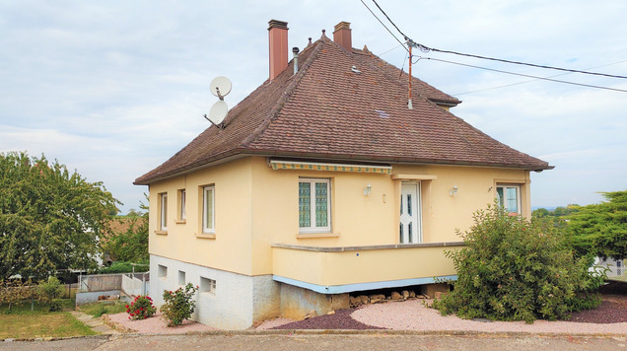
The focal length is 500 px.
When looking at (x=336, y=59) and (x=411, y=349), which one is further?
(x=336, y=59)

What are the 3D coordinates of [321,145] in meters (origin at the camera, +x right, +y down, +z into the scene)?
(0.20, -0.72, 12.00)

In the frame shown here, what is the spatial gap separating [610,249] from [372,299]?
5.54 metres

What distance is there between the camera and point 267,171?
11.8 metres

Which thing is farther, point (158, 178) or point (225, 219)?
point (158, 178)

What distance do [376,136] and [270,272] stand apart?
178 inches

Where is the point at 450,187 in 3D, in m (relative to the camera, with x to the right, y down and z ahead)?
(3.93, 0.35, 14.24)

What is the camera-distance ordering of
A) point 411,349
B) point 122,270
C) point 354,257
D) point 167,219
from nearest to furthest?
point 411,349
point 354,257
point 167,219
point 122,270

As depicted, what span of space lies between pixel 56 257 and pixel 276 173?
1889 centimetres

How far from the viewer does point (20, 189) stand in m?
25.0

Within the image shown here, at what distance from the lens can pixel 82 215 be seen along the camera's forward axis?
1110 inches

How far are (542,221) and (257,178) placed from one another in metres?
6.25

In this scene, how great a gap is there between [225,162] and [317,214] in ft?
9.00

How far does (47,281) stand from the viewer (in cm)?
2503

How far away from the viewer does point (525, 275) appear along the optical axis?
9.06m

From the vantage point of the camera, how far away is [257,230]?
11.7 metres

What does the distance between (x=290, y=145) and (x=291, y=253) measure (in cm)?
249

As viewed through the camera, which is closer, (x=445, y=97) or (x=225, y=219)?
(x=225, y=219)

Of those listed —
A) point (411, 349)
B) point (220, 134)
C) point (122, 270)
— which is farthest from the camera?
point (122, 270)

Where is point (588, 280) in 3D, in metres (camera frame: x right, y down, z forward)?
(5.57, 2.13, 9.90)

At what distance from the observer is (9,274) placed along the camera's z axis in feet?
80.4

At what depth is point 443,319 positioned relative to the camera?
9152 millimetres

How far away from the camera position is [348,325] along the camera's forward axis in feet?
29.2
